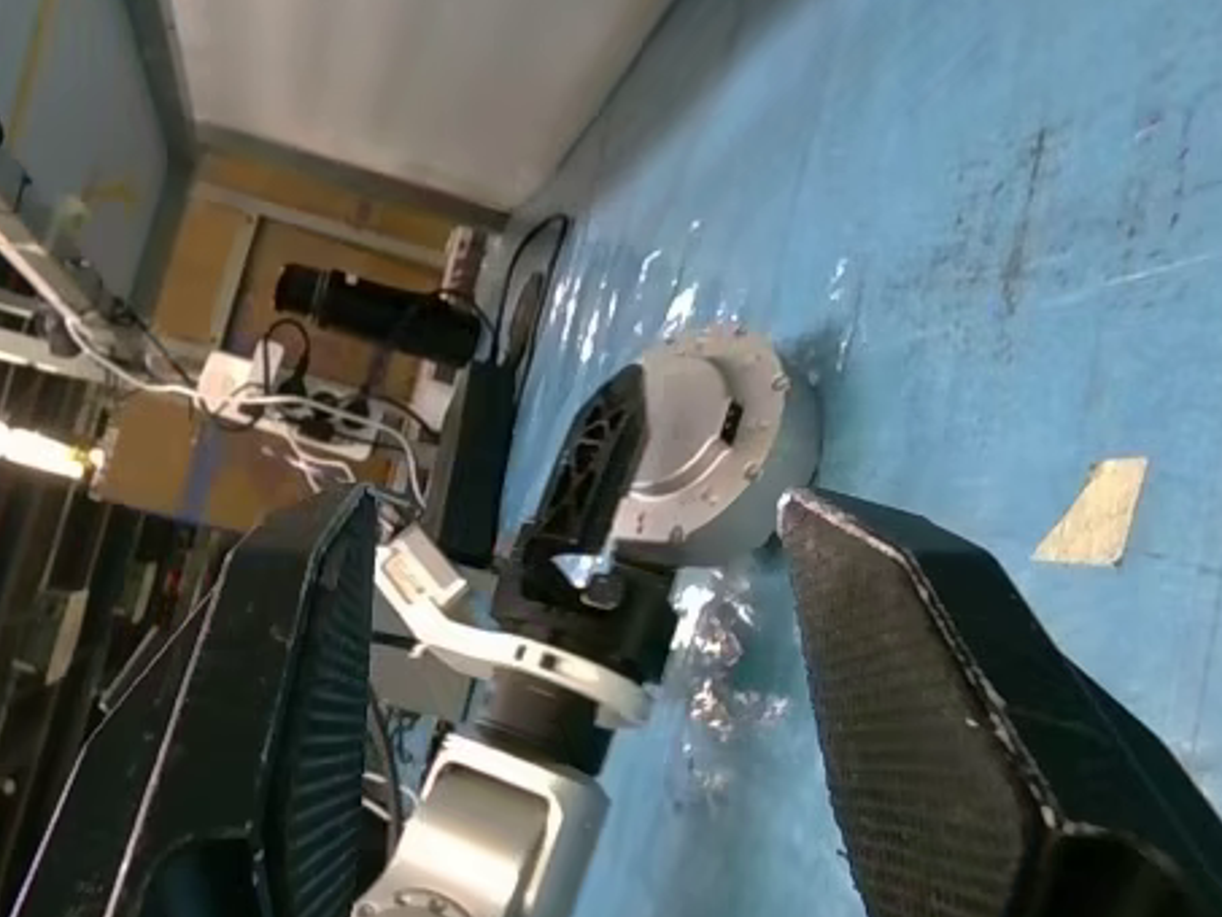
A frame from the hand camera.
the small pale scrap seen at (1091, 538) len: 3 centimeters
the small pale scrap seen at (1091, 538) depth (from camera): 24 centimeters
